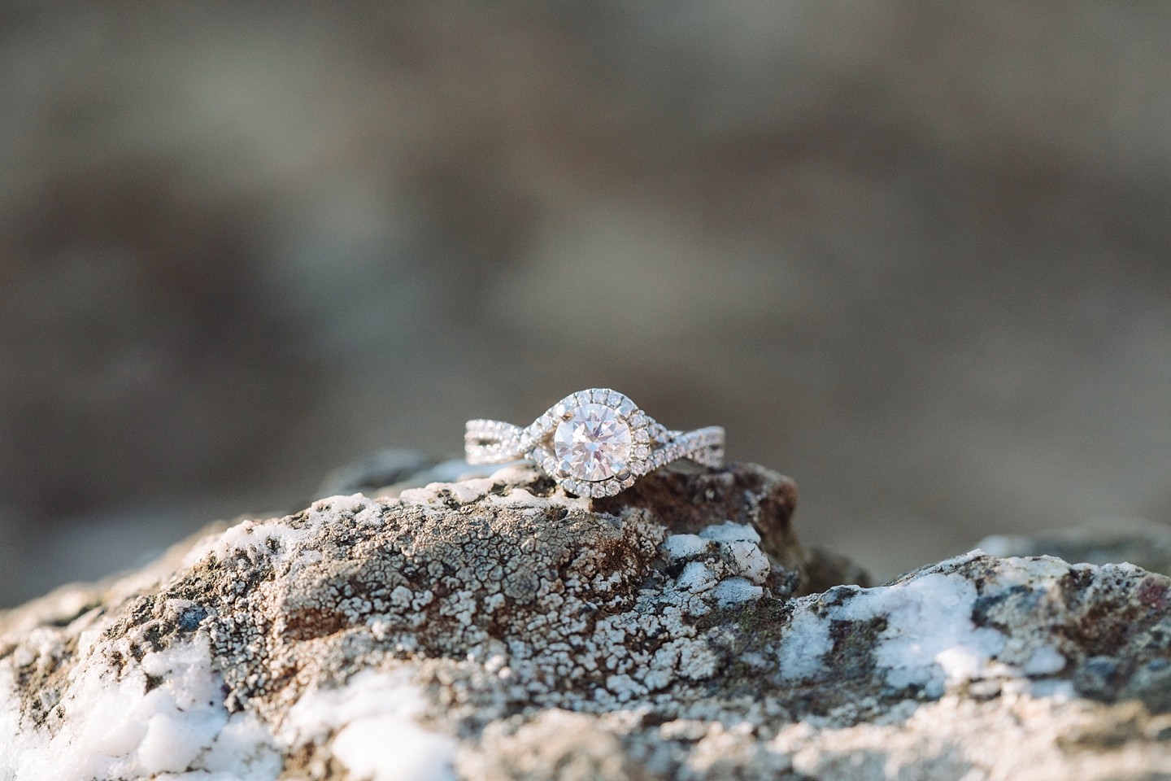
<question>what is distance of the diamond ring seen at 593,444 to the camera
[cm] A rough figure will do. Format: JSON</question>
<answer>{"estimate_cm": 9}</answer>
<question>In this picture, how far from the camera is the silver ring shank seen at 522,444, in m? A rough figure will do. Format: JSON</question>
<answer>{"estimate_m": 0.10}</answer>
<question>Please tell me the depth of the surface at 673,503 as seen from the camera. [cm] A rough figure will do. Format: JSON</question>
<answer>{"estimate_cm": 10}</answer>
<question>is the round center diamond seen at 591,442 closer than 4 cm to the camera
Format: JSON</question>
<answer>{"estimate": false}</answer>
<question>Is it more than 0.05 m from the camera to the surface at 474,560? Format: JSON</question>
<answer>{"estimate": true}</answer>
